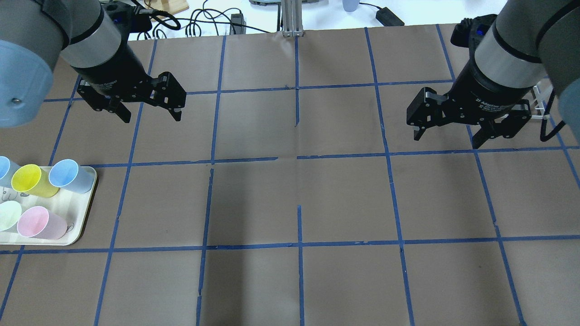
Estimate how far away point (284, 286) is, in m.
0.746
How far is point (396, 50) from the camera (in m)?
1.022
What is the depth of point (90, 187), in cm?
87.0
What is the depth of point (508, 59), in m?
0.316
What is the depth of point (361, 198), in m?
0.825
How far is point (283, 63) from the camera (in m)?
1.031
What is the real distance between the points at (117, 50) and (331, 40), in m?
0.781
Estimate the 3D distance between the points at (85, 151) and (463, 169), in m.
1.070
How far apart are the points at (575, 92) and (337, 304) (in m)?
0.629
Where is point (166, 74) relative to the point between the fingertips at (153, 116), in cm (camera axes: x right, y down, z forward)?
5.8, -4.9, -9.1
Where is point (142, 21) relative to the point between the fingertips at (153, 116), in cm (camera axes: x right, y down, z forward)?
3.4, -11.9, -11.3
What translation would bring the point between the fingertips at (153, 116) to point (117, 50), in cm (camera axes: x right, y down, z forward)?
2.4, -6.1, -15.9
